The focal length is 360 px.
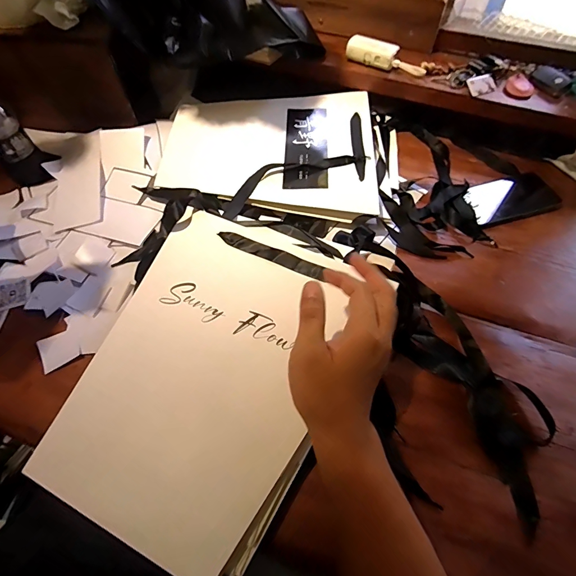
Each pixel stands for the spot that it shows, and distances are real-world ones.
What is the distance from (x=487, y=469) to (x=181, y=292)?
15.42 inches

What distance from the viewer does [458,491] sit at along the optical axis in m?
0.368

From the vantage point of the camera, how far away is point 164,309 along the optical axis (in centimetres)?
41.8

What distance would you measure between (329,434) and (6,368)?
0.388 metres

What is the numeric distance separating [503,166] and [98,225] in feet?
2.260

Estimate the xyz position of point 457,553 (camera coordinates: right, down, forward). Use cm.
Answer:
(16.1, 25.2, 34.1)

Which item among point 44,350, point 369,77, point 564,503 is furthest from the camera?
point 369,77

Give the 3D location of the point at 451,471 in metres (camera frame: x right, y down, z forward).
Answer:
(0.173, 0.195, 0.379)

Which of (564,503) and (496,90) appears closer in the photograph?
(564,503)

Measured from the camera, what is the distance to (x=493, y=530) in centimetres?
34.9

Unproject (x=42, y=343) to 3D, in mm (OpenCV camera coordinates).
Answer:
(-302, 69, 442)

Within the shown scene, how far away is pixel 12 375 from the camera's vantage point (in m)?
0.419

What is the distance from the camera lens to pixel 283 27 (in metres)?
0.627

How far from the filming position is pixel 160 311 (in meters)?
0.416

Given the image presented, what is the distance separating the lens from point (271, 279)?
43.3 centimetres

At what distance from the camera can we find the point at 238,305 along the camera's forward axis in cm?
41.7

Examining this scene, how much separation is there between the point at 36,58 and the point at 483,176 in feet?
2.447

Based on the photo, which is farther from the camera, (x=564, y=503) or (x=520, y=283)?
(x=520, y=283)

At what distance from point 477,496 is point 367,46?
2.252 feet

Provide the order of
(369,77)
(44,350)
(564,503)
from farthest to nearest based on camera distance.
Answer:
(369,77) → (44,350) → (564,503)

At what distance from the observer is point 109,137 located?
0.597 m

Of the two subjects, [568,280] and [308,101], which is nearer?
[568,280]

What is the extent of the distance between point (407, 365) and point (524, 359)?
14.7cm
